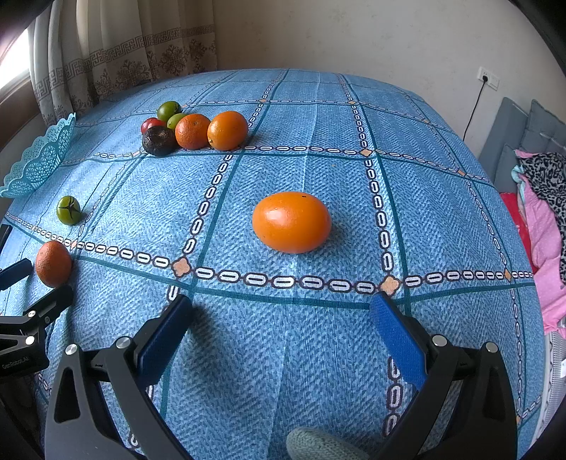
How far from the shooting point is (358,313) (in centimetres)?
10.5

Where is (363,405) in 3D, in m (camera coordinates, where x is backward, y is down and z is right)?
(-0.074, 0.082, 0.039)

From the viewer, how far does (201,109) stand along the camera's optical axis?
26.1cm

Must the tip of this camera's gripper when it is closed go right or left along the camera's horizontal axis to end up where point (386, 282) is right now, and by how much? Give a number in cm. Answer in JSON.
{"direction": "right", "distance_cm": 5.9}

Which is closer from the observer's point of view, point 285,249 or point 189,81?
point 285,249

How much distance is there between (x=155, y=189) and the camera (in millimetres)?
165

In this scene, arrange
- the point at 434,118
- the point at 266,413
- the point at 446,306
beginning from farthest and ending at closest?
the point at 434,118
the point at 446,306
the point at 266,413

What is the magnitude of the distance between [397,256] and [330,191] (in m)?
0.068

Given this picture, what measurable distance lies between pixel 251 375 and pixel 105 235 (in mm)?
154

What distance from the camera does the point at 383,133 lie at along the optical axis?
0.210 meters

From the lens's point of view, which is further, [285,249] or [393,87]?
[393,87]

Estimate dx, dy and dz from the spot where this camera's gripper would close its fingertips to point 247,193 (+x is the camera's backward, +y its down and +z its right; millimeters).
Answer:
(-29, -66, -26)

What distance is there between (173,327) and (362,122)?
0.264 meters

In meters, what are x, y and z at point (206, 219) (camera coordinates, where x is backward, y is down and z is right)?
(-0.144, -0.009, -0.052)

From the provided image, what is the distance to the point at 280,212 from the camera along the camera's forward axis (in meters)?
0.109

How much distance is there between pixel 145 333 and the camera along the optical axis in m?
0.068

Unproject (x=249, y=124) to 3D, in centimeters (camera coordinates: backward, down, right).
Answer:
(-22.6, -12.5, -3.6)

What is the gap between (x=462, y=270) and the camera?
108mm

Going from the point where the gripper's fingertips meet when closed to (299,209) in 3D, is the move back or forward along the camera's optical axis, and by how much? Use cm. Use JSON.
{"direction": "back", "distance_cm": 2.2}

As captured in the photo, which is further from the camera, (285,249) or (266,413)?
(285,249)

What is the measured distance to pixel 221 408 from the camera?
76 mm

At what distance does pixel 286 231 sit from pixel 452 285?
110 mm

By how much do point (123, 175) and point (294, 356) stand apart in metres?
0.225

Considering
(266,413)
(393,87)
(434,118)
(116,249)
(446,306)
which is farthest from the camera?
(393,87)

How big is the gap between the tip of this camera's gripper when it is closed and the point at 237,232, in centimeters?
4.8

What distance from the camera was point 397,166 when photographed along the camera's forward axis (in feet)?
0.562

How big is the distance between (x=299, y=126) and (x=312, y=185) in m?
0.100
